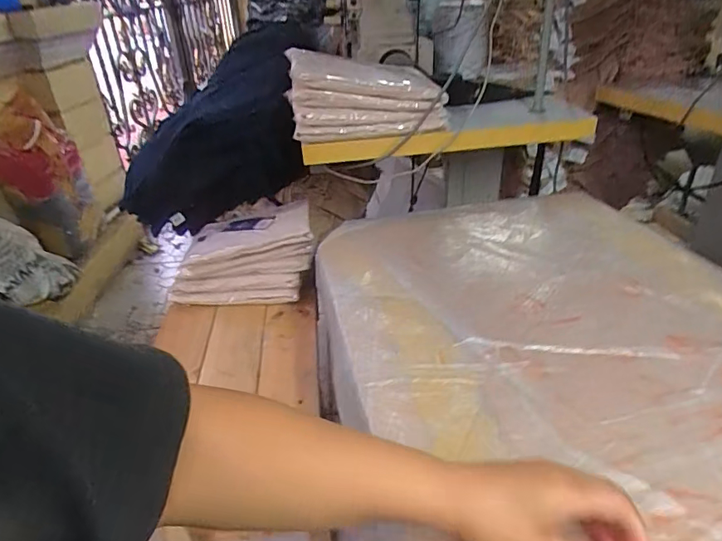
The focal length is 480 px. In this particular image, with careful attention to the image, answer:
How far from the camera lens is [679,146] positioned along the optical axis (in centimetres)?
145.4

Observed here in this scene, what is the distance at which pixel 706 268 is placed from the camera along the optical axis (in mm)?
597

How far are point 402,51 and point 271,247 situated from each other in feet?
1.564

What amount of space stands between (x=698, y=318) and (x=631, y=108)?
2.424 feet

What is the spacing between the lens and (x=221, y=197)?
3.319 feet

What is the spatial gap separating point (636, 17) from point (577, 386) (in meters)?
1.028

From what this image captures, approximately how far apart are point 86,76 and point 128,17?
2.205ft

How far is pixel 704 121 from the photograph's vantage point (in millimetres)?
1192

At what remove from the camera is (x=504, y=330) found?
20.75 inches

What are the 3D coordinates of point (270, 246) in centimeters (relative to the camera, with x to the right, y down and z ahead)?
(-17.4, -4.6, 91.9)

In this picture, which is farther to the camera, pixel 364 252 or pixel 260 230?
pixel 260 230

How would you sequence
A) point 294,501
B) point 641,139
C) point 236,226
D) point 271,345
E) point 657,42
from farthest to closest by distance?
point 641,139, point 657,42, point 236,226, point 271,345, point 294,501

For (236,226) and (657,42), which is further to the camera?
(657,42)

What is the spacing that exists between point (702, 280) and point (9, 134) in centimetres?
178.0

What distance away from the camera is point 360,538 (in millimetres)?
965

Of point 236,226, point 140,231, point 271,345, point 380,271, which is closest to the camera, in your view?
point 380,271

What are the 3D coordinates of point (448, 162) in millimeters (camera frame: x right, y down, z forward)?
(163, -202, 888)

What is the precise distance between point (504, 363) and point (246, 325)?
57.4 centimetres

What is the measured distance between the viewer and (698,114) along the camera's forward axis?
3.847 ft

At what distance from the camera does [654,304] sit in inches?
21.61

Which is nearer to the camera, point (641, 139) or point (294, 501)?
point (294, 501)

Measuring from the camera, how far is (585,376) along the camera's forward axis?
0.470 meters

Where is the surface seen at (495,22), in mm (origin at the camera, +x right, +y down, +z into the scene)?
(278, -514, 987)
